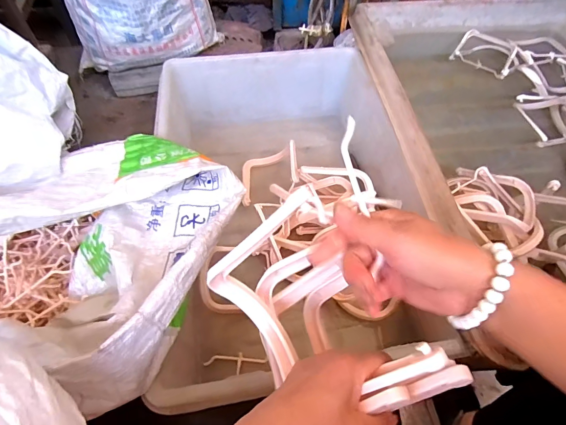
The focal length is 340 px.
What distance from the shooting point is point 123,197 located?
57.3 cm

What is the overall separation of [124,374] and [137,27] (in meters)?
0.886

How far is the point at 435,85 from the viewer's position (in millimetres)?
1095

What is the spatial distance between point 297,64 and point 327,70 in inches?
3.70

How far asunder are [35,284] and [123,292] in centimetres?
23.5

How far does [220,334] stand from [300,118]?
0.709 m

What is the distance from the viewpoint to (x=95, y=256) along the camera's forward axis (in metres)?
0.609

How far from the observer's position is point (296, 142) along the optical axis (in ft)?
3.543

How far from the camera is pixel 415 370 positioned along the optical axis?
27.4 cm

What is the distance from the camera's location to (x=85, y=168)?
66.8 centimetres

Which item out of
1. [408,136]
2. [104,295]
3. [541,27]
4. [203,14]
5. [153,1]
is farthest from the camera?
[541,27]

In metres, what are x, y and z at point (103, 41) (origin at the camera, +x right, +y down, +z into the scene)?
(-0.508, -0.483, 0.974)

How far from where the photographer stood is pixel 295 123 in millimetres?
1119

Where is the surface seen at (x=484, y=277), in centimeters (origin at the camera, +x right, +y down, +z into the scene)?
(14.5, 4.7, 24.3)

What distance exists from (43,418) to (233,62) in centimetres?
87.4

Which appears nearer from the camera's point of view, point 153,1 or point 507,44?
point 153,1

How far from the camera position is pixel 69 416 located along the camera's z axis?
337 mm

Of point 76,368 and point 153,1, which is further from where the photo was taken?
point 153,1

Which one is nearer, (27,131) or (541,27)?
(27,131)

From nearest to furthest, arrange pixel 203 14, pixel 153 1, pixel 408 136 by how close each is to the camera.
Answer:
pixel 408 136, pixel 153 1, pixel 203 14

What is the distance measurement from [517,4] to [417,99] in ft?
1.477

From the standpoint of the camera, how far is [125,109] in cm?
112.9

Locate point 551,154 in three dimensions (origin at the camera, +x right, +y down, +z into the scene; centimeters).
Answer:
(71.6, -15.4, 89.9)
